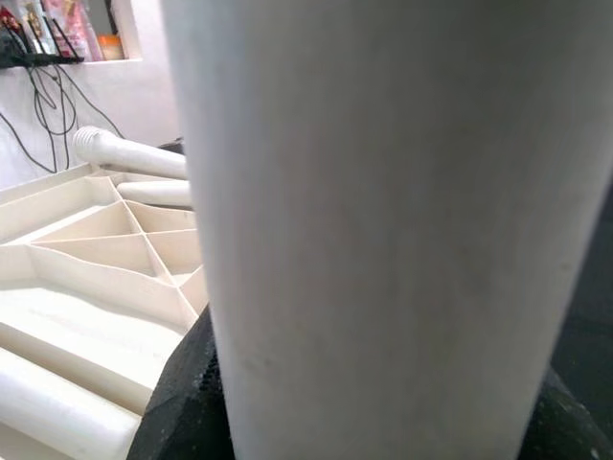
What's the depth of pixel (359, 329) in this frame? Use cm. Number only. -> 5.3
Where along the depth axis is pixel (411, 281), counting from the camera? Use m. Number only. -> 0.049
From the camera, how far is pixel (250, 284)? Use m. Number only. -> 0.055
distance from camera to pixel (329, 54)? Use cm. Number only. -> 4.2
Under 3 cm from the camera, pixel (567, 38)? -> nope
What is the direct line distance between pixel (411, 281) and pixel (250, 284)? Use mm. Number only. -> 22
